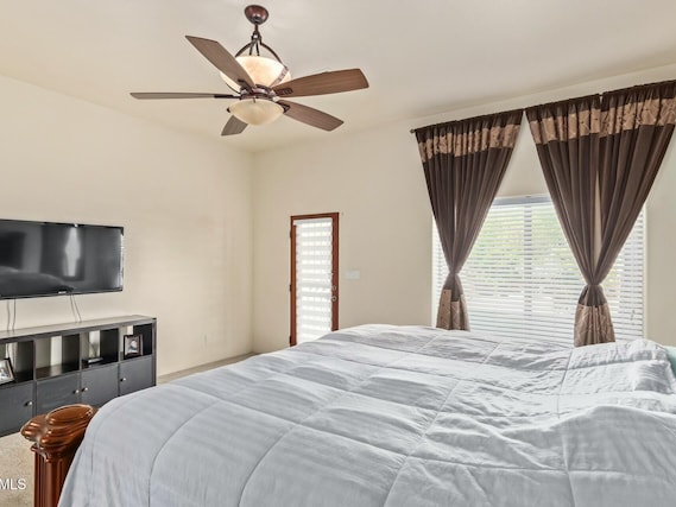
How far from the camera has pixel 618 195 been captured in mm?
3354

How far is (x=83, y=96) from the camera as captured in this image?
3.73 meters

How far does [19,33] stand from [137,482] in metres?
3.09

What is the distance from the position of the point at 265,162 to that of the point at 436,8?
11.5 feet

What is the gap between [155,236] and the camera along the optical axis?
14.7 feet

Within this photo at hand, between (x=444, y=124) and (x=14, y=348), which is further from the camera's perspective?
(x=444, y=124)

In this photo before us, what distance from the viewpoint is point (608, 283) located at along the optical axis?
3512mm

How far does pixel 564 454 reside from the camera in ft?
3.32

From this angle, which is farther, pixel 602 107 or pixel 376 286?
pixel 376 286

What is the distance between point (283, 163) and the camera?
5.42 meters

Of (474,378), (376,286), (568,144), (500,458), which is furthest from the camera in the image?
(376,286)

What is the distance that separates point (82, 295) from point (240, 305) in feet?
6.80

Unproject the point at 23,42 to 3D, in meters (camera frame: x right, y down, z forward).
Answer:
(-2.23, -1.50, 2.78)

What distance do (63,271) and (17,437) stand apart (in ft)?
4.46

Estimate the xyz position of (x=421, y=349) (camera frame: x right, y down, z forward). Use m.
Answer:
(0.46, 0.53, 2.26)

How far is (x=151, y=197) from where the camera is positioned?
444 centimetres

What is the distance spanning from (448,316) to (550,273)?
3.23ft

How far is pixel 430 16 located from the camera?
8.42ft

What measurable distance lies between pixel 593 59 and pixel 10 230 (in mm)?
4801

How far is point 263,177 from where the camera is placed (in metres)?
5.61

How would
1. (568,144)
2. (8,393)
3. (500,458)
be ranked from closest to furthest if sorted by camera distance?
(500,458) → (8,393) → (568,144)

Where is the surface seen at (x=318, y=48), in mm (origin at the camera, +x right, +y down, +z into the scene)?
(-139, -1470, 2889)
